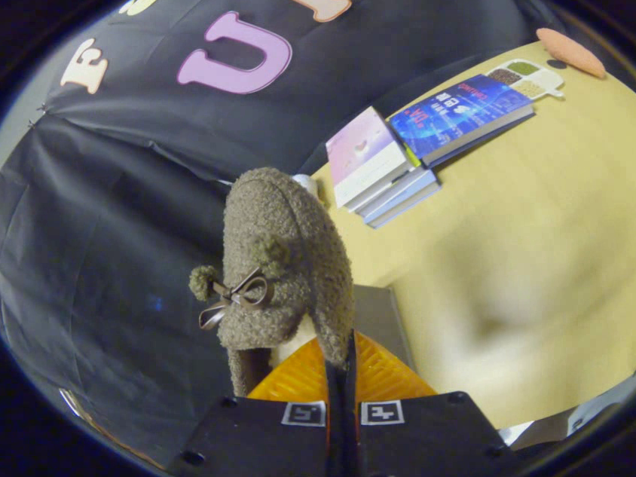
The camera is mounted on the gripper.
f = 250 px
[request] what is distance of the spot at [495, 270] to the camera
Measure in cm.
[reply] 28.2 cm
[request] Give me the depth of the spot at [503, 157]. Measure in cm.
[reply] 31.4 cm
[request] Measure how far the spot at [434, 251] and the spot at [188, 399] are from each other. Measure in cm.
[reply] 80.9 cm
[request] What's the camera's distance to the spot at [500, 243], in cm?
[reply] 28.8 cm
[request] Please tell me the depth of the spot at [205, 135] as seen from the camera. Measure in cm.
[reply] 77.9 cm
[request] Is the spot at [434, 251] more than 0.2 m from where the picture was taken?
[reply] Yes
